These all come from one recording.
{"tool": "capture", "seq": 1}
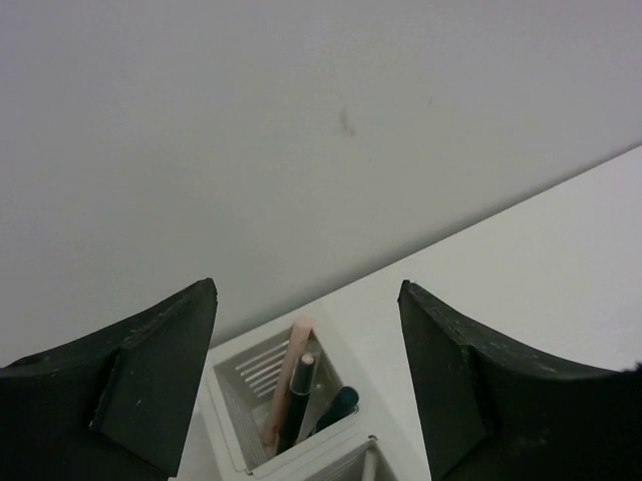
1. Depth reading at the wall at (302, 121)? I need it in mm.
297 millimeters
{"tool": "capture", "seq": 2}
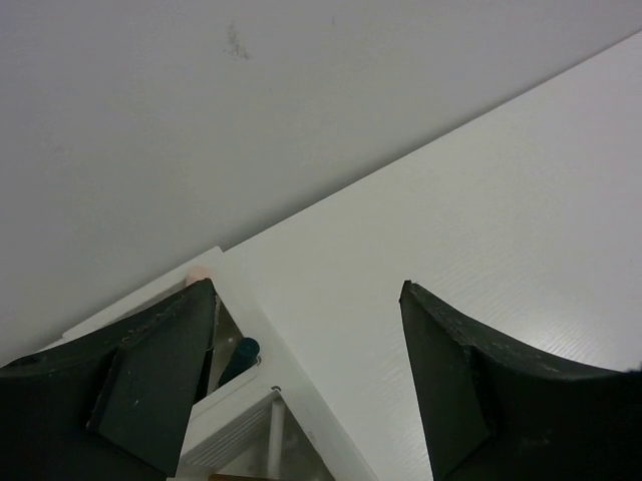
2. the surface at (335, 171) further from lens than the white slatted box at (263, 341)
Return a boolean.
true
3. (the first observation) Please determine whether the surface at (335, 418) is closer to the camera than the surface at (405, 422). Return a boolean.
true
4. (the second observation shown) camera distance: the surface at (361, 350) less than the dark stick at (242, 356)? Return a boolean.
false
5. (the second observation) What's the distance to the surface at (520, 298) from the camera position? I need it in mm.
370 millimeters
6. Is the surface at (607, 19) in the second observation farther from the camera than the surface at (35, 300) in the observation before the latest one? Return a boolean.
true
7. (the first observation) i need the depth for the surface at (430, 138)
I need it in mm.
362 millimeters
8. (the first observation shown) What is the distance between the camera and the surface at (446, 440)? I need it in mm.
94 millimeters
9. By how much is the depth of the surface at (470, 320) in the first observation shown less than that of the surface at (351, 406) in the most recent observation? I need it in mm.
225 millimeters
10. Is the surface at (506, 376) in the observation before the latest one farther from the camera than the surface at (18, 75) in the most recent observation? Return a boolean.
false
